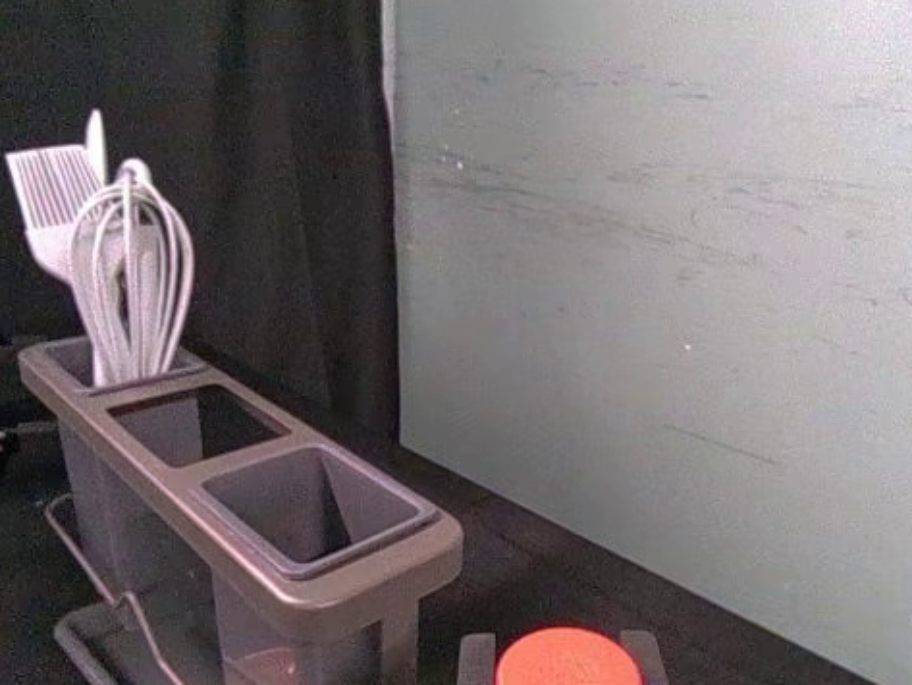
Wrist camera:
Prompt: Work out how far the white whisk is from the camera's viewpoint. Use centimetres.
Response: 32.1 cm

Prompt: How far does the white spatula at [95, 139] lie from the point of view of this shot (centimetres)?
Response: 32.8 cm

